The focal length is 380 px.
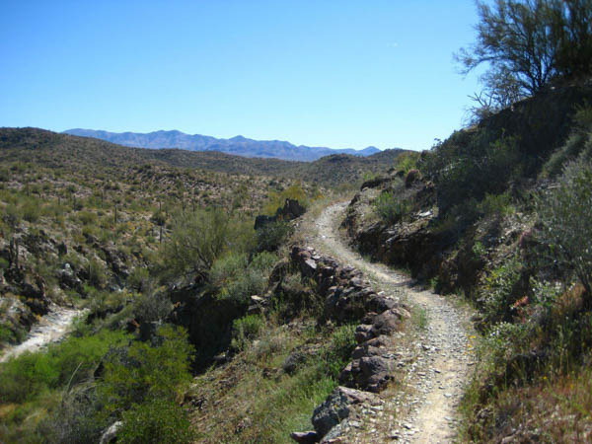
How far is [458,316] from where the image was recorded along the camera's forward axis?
7.08m

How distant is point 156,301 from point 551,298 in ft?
51.4

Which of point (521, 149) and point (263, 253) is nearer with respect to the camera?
point (521, 149)

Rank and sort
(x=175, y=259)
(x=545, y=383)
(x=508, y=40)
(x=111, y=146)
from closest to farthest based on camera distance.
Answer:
(x=545, y=383), (x=508, y=40), (x=175, y=259), (x=111, y=146)

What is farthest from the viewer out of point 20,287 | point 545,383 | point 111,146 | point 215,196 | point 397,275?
point 111,146

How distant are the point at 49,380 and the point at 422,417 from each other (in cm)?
1795

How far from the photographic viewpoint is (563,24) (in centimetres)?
1217

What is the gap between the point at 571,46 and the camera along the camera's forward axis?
1223 cm

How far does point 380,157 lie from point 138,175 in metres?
40.5

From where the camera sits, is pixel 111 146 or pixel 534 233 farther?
pixel 111 146

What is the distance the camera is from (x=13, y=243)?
25.5 m

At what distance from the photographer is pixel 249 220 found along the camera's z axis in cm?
2134

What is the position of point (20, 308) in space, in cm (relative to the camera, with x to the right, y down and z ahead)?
(-1606, 503, 2209)

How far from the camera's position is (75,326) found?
22.5 metres

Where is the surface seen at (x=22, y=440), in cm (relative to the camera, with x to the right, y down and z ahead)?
(-855, 682, 1184)

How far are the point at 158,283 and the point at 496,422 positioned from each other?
66.6ft

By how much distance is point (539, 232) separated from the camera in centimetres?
522

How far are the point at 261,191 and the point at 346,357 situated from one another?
1641 inches

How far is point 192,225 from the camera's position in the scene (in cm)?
1677

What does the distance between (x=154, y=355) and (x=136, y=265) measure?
24.2 metres

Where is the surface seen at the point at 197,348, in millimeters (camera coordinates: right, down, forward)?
(-3267, 4220, 12625)

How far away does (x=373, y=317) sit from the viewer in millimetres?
7078

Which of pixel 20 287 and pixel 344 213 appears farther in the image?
pixel 20 287
